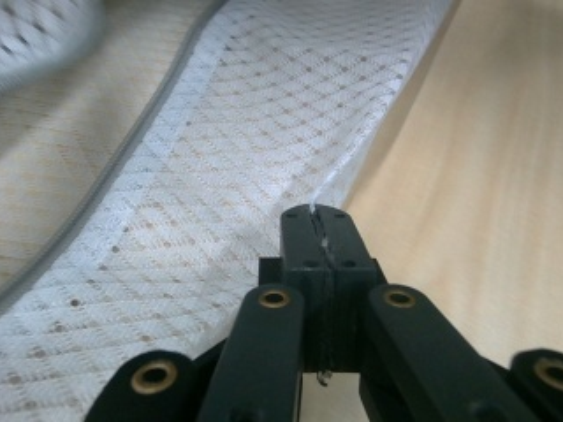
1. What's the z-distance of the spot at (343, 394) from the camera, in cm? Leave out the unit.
8.6
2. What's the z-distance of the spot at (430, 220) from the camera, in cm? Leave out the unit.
12.7
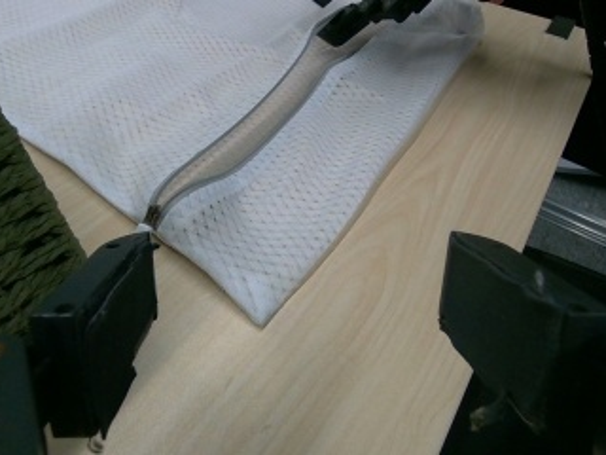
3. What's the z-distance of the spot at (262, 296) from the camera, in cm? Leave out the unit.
19.6
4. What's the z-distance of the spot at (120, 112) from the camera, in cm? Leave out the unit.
26.9
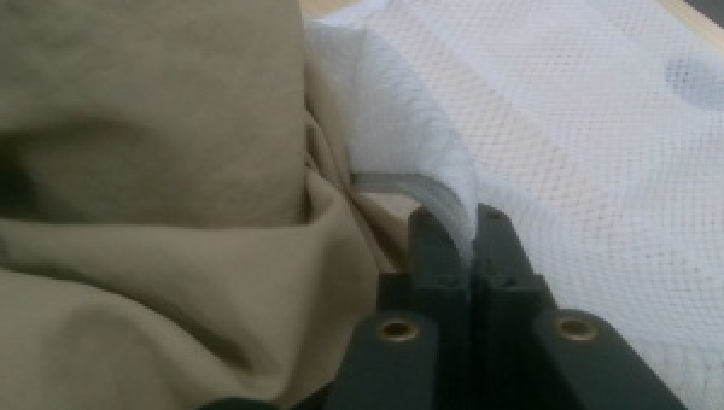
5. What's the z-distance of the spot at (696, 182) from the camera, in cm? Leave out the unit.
29.2
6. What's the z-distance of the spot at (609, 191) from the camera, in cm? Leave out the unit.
27.9
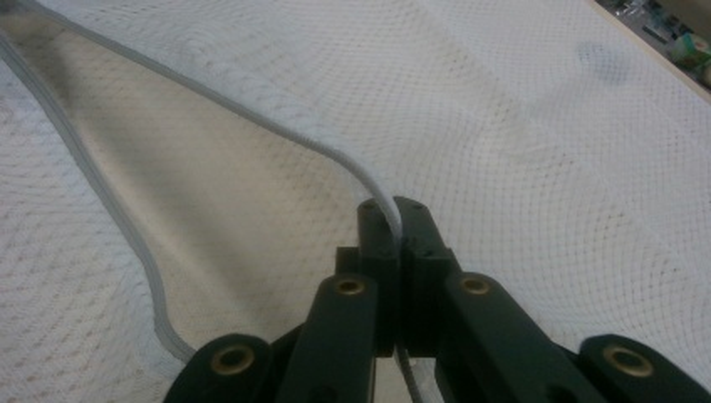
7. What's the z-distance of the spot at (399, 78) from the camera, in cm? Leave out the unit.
23.9
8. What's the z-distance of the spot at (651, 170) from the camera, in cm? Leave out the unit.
26.0
